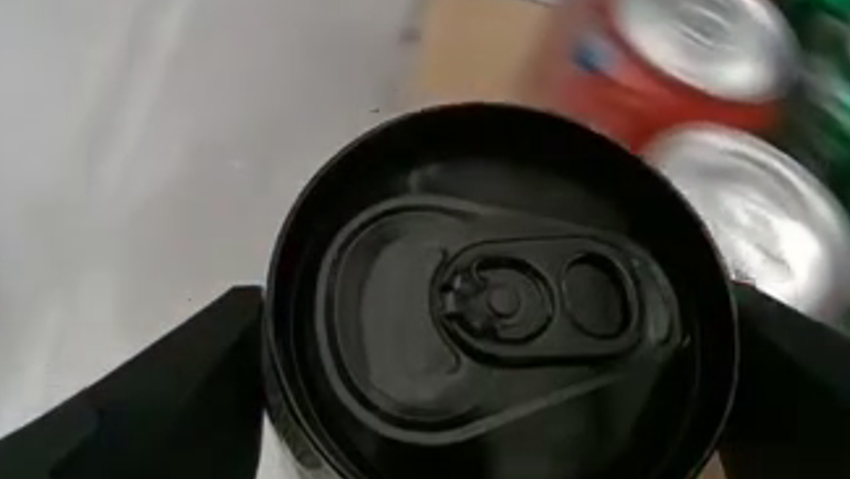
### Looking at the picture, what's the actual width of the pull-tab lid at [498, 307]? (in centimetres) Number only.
2.5

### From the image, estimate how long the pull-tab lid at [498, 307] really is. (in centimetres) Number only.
3.8

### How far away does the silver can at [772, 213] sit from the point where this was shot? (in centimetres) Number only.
21.5

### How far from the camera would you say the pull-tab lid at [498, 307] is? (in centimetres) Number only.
9.2

